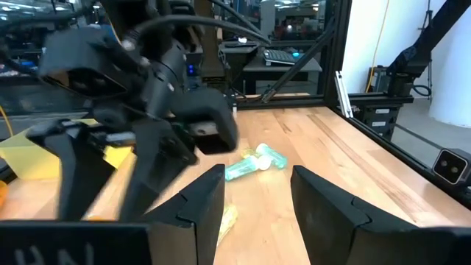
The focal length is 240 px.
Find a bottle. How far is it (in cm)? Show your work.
Position in the image: (263, 150)
Opposite edges: (258, 145), (286, 165)
Size in pixels = sqrt((286 - 258)^2 + (165 - 145)^2) = 34 px
Physical size: about 7.1 cm
Depth = focal length * physical size / size in pixels = 240 * 7.1 / 34 = 50.1 cm
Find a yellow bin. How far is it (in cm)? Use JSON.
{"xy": [34, 165], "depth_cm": 42.7}
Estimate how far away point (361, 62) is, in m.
3.598
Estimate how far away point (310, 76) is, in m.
1.199
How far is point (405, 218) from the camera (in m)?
0.339
